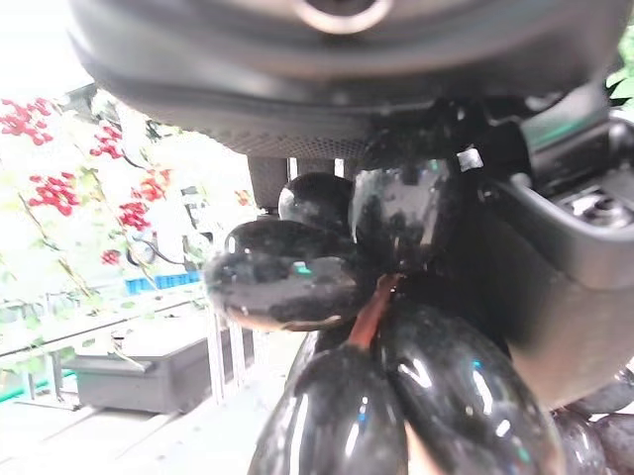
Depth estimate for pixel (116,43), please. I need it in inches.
Roughly 2 inches.
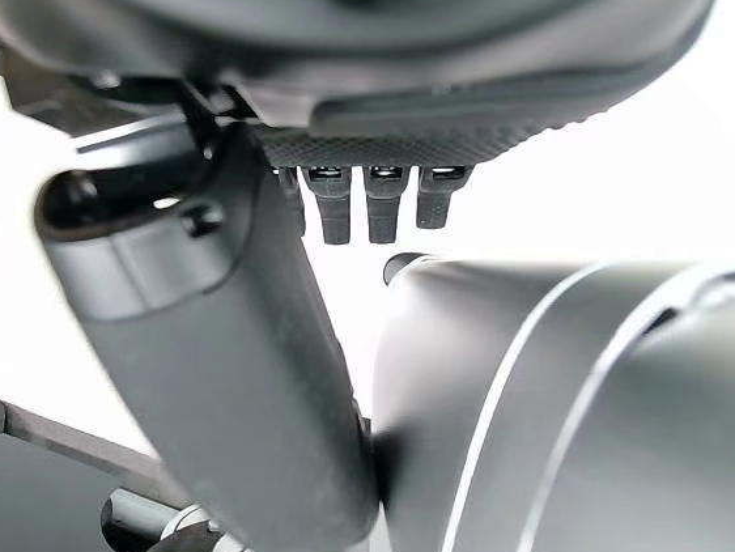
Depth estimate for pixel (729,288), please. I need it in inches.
Roughly 3 inches.
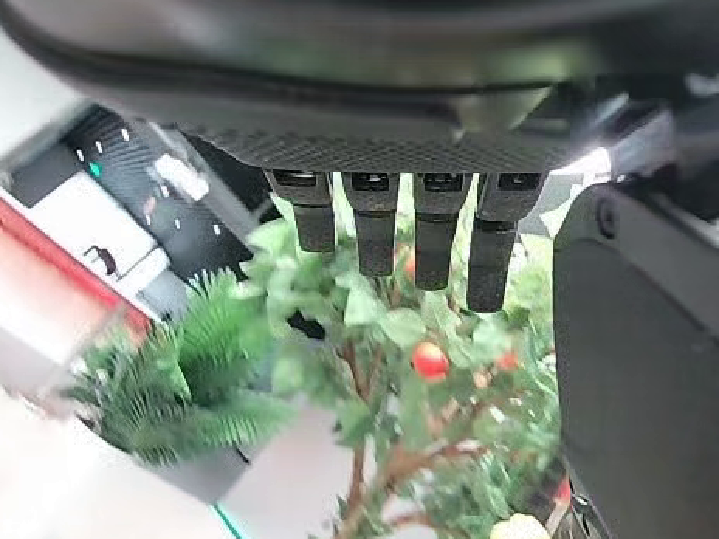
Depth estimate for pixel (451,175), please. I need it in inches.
Roughly 4 inches.
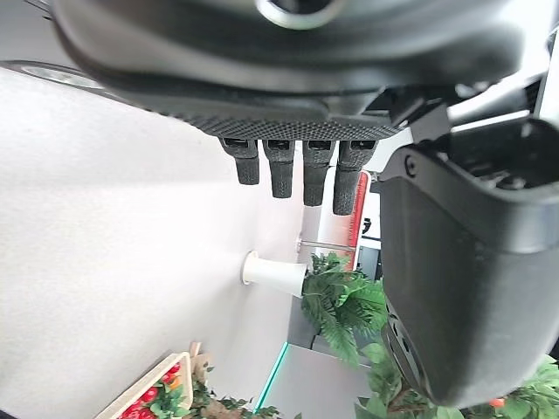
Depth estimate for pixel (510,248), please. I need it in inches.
Roughly 2 inches.
